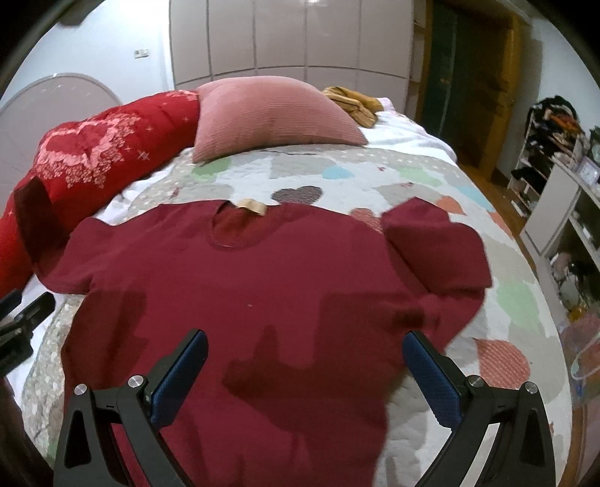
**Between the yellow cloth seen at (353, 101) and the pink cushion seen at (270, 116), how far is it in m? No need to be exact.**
0.41

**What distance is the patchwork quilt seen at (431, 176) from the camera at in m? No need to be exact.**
0.41

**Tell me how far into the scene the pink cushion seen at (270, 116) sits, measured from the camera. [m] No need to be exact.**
0.41

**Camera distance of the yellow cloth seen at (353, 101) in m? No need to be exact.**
0.63

